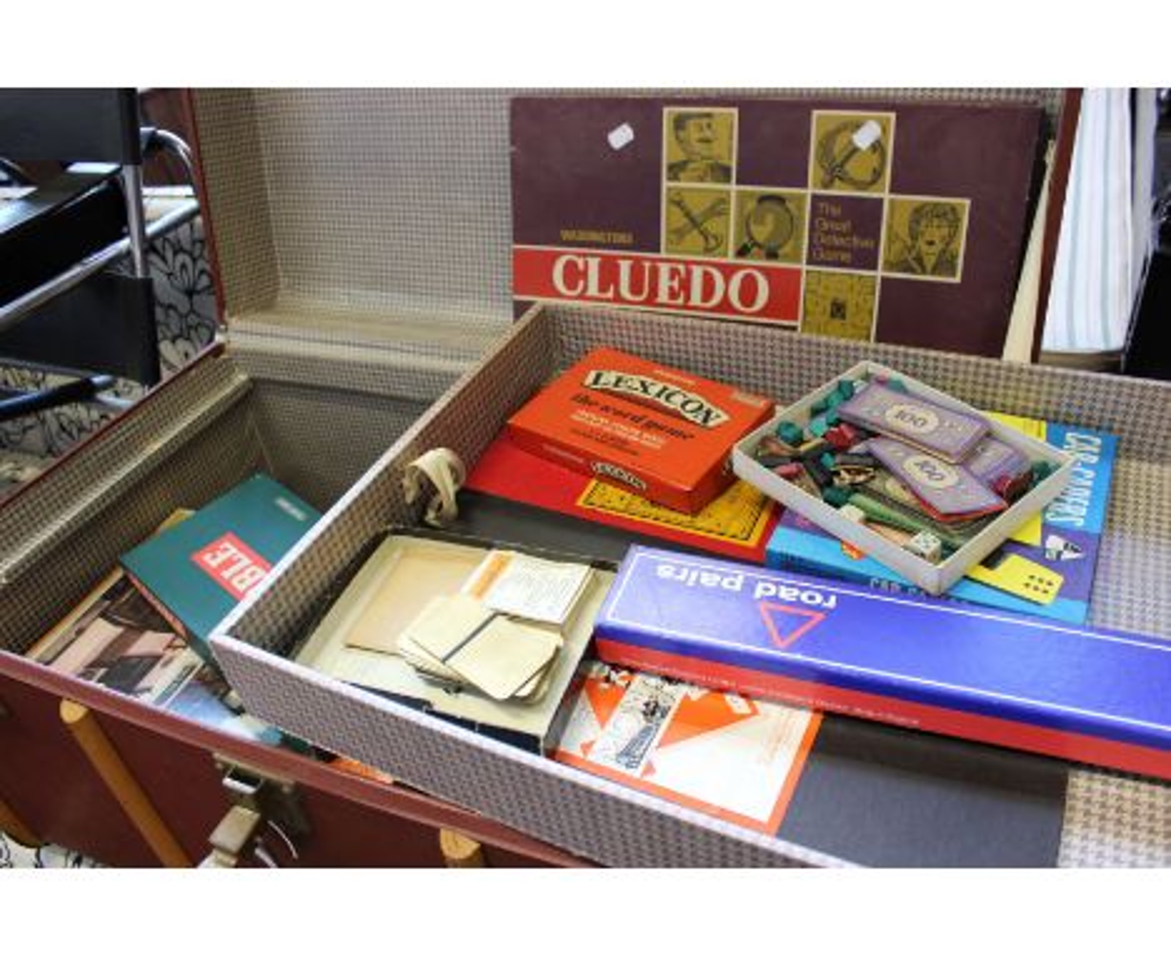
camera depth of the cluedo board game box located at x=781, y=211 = 1.16 m
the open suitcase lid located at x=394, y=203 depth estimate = 1.31 m
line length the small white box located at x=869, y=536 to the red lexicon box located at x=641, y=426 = 0.22 m
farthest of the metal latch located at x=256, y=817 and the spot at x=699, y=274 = the spot at x=699, y=274
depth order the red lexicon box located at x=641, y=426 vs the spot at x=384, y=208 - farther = the spot at x=384, y=208
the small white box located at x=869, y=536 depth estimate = 0.98 m
